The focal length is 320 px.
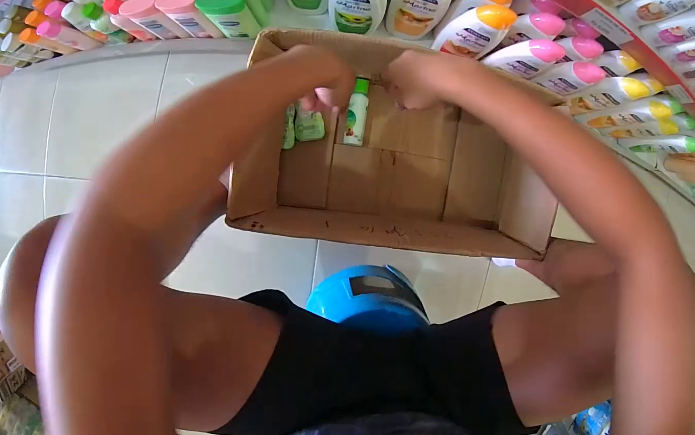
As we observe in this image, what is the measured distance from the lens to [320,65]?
0.280 meters

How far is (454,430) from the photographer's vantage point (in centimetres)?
28.9

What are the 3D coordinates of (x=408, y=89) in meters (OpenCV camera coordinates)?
(0.066, -0.142, 0.327)

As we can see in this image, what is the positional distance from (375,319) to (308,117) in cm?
38.1

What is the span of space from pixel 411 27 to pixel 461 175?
329mm

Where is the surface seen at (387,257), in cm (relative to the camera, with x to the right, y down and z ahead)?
(8.6, 8.8, 68.4)

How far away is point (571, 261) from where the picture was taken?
395 mm

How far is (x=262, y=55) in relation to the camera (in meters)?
0.385

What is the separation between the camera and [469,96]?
261 millimetres

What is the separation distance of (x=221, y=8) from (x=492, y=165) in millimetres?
594

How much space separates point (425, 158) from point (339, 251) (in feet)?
0.868

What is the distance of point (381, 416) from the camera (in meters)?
0.295

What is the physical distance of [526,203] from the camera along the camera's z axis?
519 mm

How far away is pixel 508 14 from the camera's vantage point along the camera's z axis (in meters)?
0.304

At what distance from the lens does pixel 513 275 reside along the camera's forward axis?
67.6cm

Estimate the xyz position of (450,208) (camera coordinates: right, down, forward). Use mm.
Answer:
(219, -22, 650)
